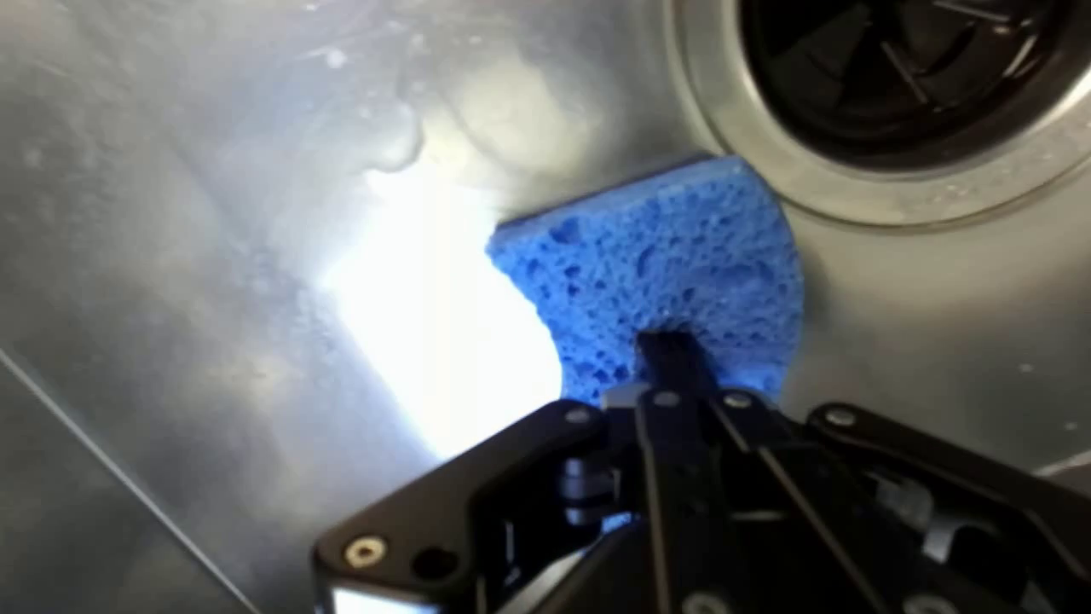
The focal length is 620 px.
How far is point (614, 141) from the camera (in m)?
0.159
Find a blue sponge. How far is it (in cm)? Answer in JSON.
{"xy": [665, 273], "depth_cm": 15.6}
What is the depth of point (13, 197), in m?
0.181
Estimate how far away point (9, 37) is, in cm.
16.3
